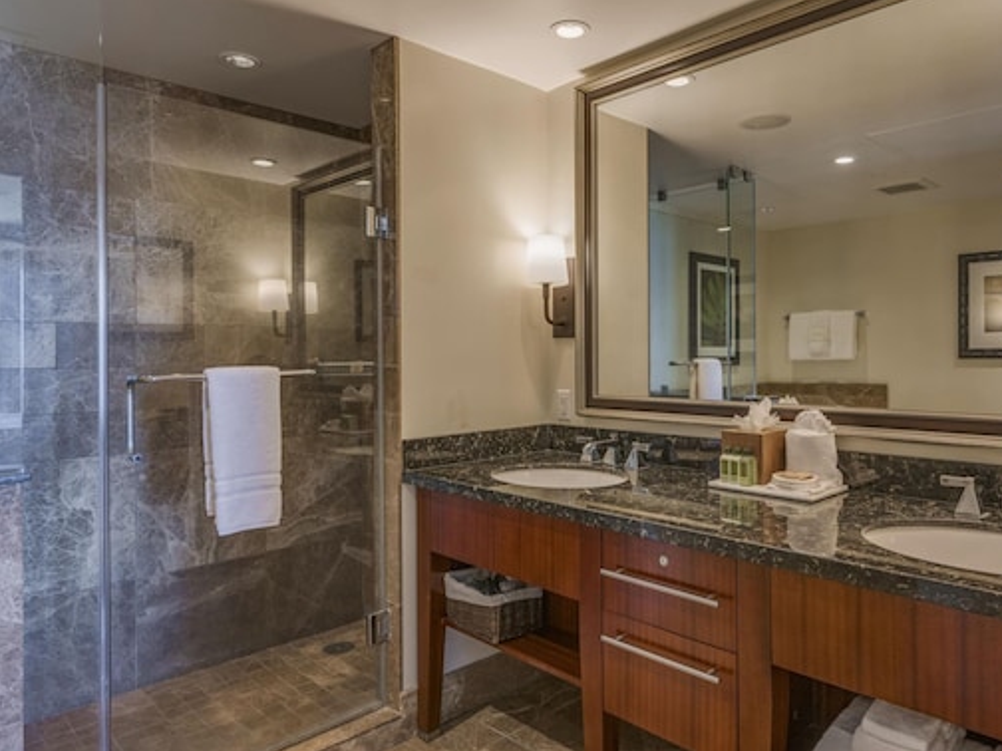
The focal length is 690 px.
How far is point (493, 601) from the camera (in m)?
2.17
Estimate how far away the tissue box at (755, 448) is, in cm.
191.3
